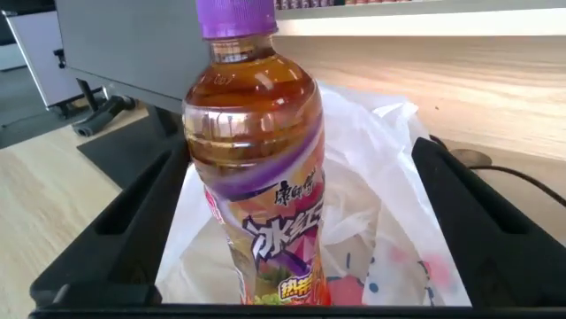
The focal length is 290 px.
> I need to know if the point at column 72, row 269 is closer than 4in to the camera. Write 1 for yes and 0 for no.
1
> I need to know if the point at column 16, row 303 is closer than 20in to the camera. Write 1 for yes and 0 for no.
1
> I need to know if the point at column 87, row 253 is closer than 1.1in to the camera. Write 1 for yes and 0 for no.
0
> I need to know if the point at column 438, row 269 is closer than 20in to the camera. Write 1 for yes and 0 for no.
1
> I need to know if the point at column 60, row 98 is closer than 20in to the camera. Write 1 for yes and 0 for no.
0
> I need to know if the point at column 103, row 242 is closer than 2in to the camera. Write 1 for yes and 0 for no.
0
